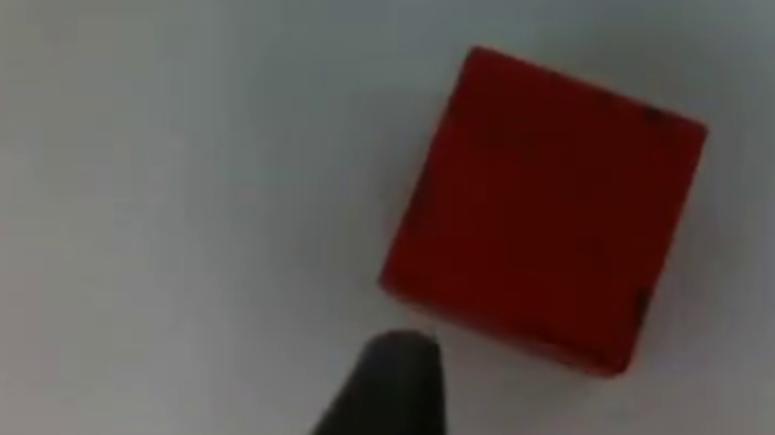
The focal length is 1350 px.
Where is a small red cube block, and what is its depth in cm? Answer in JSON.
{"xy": [551, 191], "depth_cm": 25.5}
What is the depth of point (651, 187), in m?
0.256
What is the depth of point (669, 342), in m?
0.293
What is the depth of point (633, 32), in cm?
31.5
